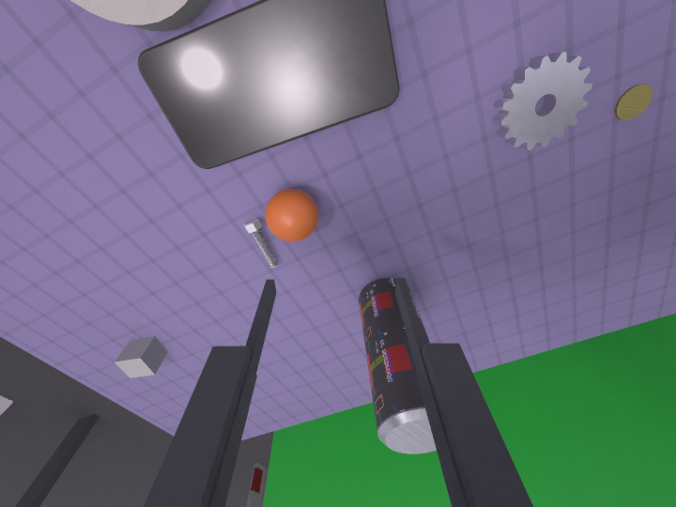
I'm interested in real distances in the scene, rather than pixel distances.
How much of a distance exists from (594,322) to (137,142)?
0.48m

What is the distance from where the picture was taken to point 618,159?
21.7 cm

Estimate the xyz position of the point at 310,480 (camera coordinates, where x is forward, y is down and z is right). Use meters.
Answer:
(0.541, 0.445, -0.054)

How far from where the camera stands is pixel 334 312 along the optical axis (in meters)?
0.30

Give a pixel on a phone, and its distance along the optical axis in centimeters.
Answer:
(272,75), 17.3 centimeters

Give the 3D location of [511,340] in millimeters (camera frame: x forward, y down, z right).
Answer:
(331, 104, 208)

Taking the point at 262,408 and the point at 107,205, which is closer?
the point at 107,205

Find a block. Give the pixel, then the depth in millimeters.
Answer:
[141,357], 284 millimeters

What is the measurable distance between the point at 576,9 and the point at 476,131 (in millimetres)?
80

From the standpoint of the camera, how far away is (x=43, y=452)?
5.842 feet

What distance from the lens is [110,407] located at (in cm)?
153.1

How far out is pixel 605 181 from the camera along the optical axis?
22.7 centimetres

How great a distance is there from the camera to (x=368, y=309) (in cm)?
24.6

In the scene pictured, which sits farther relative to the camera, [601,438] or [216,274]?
[601,438]

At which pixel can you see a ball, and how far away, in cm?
[291,215], 19.2 cm

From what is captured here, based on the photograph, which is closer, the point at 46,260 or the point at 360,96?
the point at 360,96

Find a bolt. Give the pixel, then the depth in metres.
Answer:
[261,239], 0.235 metres

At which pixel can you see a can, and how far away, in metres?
(393, 371), 0.186 metres

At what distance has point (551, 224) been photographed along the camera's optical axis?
0.811ft

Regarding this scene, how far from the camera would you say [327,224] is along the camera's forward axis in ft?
0.79

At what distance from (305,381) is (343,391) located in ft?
0.18

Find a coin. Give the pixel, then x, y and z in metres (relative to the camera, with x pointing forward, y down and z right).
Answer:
(633, 101), at (0.194, -0.106, 0.207)

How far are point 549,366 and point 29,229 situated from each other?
2.431 feet
